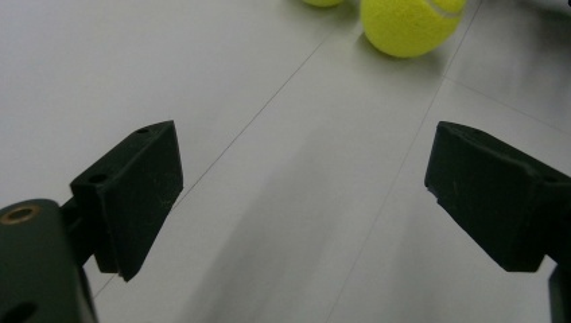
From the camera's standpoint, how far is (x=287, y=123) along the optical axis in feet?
0.60

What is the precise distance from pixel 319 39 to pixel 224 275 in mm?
182

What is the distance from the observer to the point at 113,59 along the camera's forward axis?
0.642 ft

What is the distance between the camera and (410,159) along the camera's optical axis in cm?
17.9

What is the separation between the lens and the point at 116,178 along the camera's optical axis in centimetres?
6.6

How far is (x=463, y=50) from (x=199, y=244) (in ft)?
0.81

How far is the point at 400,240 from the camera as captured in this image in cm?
15.3

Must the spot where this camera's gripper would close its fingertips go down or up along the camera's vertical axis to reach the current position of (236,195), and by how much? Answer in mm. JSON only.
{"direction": "down", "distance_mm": 23}

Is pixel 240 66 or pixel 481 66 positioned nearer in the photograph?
pixel 240 66

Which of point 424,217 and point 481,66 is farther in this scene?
point 481,66

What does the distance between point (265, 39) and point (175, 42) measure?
65 mm

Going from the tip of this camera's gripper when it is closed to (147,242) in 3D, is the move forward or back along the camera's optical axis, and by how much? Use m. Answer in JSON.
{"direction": "back", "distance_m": 0.030}

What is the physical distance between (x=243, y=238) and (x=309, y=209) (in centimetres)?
3.8

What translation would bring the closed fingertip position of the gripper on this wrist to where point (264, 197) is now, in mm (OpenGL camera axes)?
(-16, -24, -49)

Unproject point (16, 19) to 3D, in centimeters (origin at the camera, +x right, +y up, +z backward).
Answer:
(-19.0, 10.1, -20.7)

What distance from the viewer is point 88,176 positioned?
66 mm

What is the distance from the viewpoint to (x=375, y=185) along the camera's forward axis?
16.7 centimetres

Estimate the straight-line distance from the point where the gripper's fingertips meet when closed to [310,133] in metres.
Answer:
0.07

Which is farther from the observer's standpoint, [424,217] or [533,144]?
[533,144]

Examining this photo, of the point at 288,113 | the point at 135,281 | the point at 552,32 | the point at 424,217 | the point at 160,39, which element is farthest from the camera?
the point at 552,32

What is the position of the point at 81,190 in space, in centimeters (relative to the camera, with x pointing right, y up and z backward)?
(-4.5, -0.6, -6.4)

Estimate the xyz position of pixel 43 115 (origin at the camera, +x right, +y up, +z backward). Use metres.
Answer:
(-0.141, 0.027, -0.169)

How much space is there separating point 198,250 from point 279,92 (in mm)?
111

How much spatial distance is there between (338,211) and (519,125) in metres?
0.15

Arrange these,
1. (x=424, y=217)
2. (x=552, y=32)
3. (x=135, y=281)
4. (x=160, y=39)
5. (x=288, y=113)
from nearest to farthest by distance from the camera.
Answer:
1. (x=135, y=281)
2. (x=424, y=217)
3. (x=288, y=113)
4. (x=160, y=39)
5. (x=552, y=32)

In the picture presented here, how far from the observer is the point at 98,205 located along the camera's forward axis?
6.4 cm

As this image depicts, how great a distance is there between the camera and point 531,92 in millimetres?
220
